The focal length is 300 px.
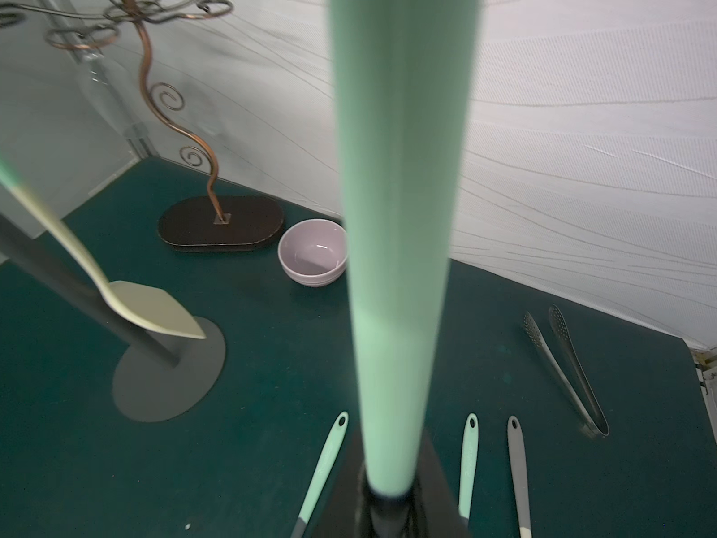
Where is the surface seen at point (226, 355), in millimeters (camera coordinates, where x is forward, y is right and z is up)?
(478, -195, -121)

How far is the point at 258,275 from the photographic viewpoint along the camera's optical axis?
56.2 centimetres

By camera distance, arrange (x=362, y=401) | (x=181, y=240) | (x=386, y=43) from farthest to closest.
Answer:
(x=181, y=240), (x=362, y=401), (x=386, y=43)

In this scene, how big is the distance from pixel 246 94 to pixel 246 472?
21.02 inches

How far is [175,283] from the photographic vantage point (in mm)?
550

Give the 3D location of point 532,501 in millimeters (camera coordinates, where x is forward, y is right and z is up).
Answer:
(369, 221, -274)

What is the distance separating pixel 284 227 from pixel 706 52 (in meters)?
0.61

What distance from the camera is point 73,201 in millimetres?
651

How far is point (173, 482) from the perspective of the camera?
1.277 ft

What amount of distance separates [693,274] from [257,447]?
64.3cm

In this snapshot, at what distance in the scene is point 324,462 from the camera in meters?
0.39

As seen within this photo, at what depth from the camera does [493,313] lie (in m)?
0.52

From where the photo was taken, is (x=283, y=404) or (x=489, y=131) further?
(x=283, y=404)

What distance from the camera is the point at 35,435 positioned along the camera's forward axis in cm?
42.0

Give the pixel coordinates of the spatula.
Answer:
(401, 233)

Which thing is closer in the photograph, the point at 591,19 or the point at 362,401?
the point at 362,401

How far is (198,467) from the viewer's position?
1.304 feet

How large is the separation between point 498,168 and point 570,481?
0.41 meters
